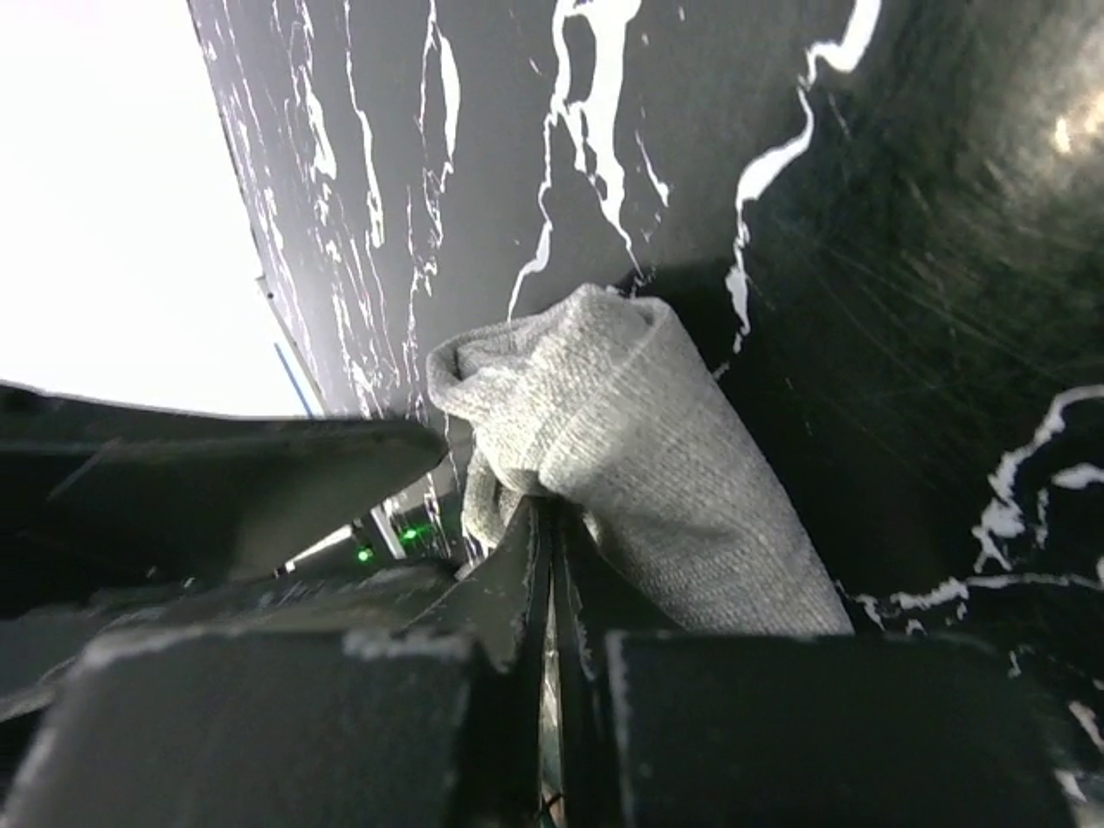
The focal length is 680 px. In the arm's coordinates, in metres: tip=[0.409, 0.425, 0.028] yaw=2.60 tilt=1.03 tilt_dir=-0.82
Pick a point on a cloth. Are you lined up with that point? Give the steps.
Cloth: pixel (592, 404)
Going straight down, the gripper lands at: (607, 483)
Gap right in the picture ≈ 0.023 m (as if seen from straight overhead; perspective puts the point's pixel left of the landing spot)
Gap up in the picture ≈ 0.044 m
Picture right, in the arm's axes = (cos(yaw), sin(yaw)) = (cos(2.60), sin(2.60)) = (-0.857, 0.516)
Picture up, in the arm's axes = (-sin(yaw), cos(yaw)) = (-0.516, -0.857)
Move = gap right · picture right + gap up · picture up = 0.023 · (-0.857, 0.516) + 0.044 · (-0.516, -0.857) = (-0.042, -0.026) m
New position = tip + move = (0.409, 0.425) + (-0.042, -0.026) = (0.367, 0.399) m
Distance to move = √((-0.042)² + (-0.026)²) = 0.049 m
Lined up (within 0.02 m)? 0.049 ≥ 0.02, so no
